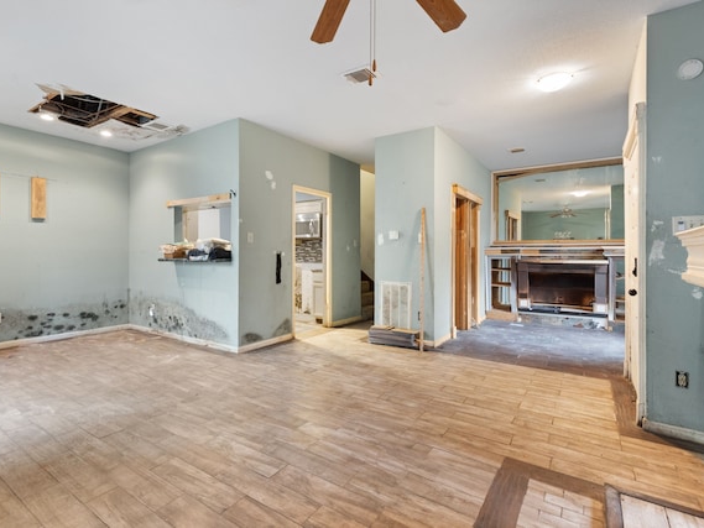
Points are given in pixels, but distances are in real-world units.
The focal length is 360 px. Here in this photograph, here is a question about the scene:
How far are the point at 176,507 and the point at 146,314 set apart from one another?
437cm

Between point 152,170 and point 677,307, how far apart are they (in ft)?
19.9

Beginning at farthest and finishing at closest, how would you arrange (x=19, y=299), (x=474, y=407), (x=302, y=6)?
1. (x=19, y=299)
2. (x=474, y=407)
3. (x=302, y=6)

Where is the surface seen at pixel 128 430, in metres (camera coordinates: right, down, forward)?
(-1.48, 1.10, 2.31)

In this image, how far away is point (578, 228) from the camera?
6078 mm

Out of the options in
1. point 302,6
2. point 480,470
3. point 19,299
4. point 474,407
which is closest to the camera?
point 480,470

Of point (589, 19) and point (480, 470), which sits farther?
point (589, 19)

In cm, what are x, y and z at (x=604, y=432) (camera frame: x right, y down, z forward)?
(165, 110, 236)

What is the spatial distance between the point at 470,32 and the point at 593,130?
9.84ft

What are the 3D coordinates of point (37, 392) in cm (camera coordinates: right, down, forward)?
(-265, 108, 294)

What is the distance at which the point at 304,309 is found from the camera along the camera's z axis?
6.52m

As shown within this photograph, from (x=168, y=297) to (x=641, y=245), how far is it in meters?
5.25

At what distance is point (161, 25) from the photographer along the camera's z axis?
2.46 m

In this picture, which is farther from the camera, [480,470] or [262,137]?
[262,137]

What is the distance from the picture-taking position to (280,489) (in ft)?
5.73

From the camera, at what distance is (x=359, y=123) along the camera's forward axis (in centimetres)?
434

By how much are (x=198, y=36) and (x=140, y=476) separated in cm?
289

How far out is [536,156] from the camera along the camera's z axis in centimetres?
581

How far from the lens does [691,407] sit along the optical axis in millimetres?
2276

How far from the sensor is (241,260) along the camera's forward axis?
4.25 m

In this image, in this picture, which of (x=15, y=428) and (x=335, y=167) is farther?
(x=335, y=167)

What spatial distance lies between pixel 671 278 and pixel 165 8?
3724 mm

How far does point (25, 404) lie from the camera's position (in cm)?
270
